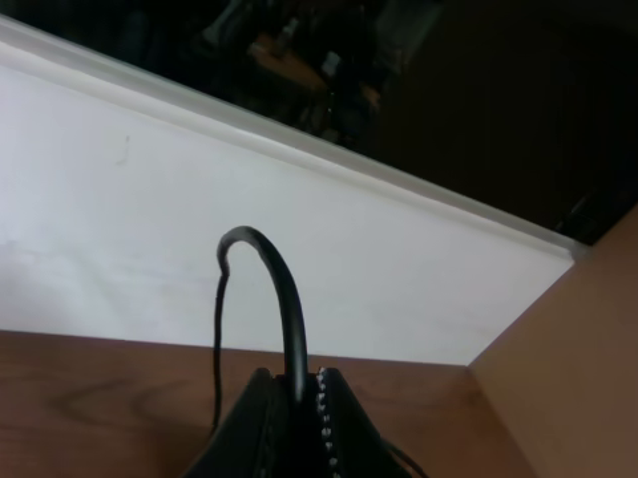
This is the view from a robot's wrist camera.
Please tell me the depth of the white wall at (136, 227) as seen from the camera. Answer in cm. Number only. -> 50.7
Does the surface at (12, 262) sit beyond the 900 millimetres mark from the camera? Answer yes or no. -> no
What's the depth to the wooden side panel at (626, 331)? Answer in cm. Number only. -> 82.2
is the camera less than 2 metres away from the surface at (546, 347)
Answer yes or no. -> yes
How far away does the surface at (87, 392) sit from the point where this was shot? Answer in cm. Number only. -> 53.9
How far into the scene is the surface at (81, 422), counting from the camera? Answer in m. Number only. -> 0.508
